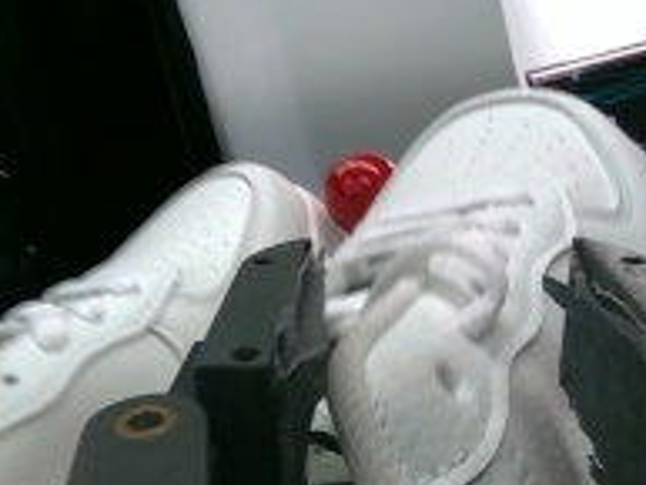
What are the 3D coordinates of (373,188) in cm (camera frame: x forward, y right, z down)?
(26.6, 1.9, -2.0)

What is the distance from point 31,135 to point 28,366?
1.26 m

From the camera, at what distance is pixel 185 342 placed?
0.21 meters

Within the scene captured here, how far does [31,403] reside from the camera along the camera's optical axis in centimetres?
17.5

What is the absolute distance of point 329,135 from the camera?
1636mm

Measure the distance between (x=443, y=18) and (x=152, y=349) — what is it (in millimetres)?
1419

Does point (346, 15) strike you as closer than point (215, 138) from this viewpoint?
Yes

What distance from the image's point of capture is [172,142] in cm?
137.3

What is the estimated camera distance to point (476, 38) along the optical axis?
1.48 metres

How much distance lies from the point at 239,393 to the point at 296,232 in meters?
0.17

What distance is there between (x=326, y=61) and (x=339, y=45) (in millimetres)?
47

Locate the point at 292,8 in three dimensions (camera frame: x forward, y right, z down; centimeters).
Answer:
(162.4, -6.2, -51.7)

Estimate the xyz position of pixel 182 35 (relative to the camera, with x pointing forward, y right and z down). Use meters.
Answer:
(1.738, -0.324, -0.485)

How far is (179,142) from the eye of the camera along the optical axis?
1370mm

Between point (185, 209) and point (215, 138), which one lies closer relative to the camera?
point (185, 209)

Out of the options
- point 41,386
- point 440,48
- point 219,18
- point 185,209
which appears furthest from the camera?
point 219,18

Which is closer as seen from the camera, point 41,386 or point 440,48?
point 41,386

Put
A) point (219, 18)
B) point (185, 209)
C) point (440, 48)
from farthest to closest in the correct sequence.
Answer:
point (219, 18) > point (440, 48) > point (185, 209)

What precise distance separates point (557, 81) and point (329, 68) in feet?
1.61

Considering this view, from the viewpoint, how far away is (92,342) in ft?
0.64

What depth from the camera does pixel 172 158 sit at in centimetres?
138.0

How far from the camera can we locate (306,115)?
1.65 meters
